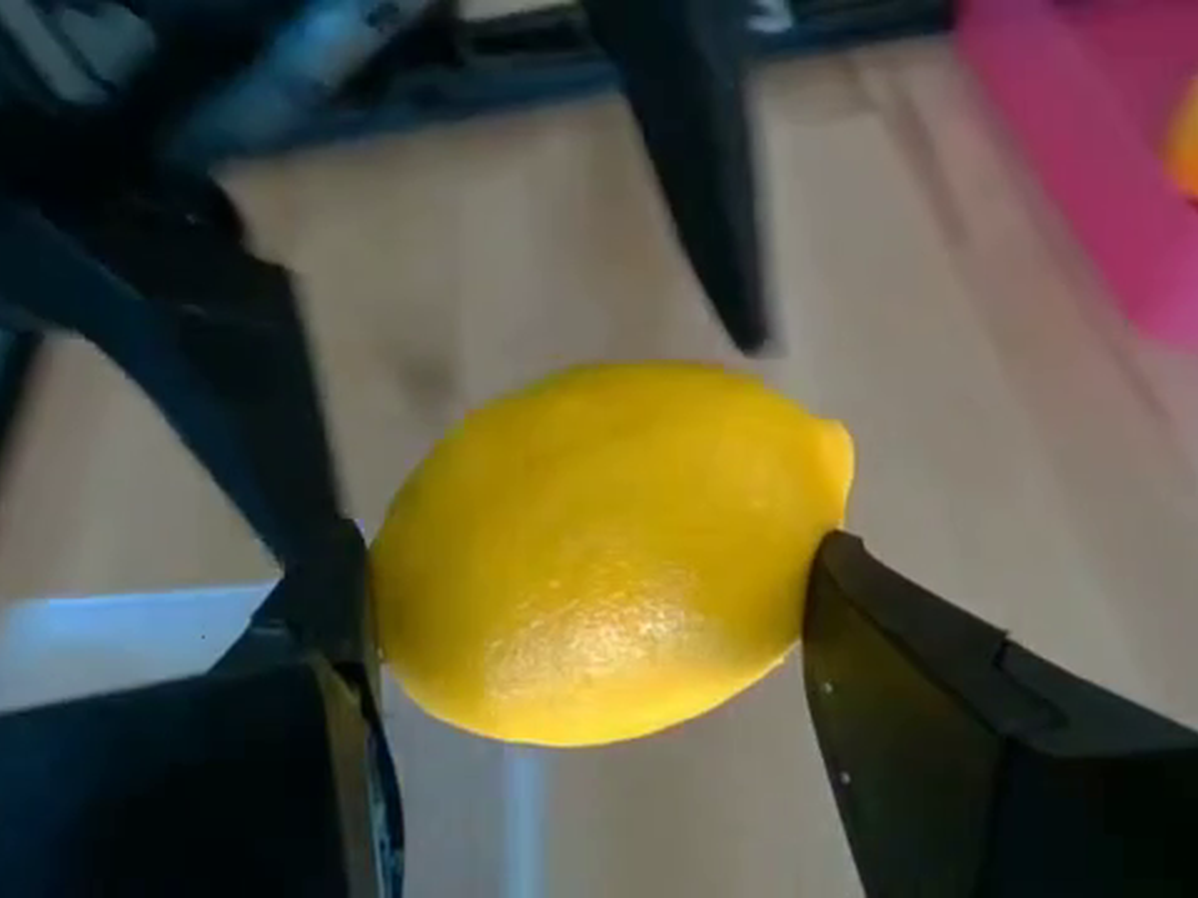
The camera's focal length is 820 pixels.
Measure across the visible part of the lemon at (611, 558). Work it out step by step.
Real size: about 5.0 cm
Edges: (611, 362), (611, 742)
Size in the image = 742 - 362 = 380 px
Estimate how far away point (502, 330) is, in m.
0.393
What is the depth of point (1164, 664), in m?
0.273
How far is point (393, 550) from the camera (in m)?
0.106
